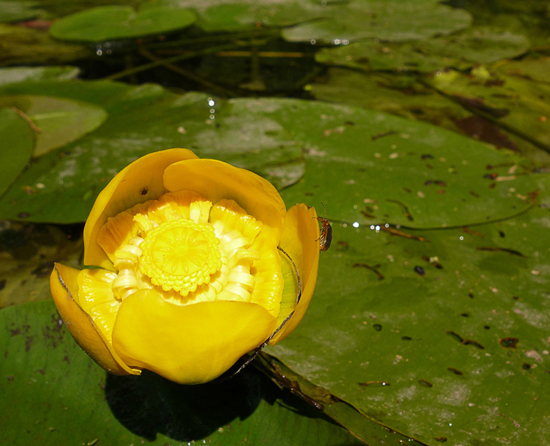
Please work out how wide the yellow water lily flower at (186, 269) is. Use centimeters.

~5.3 cm

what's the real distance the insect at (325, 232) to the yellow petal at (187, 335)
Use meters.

~0.040 m

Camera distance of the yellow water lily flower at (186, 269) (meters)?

~0.108 m

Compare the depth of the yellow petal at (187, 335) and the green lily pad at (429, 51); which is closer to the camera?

the yellow petal

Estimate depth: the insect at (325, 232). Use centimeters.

~11.8 cm

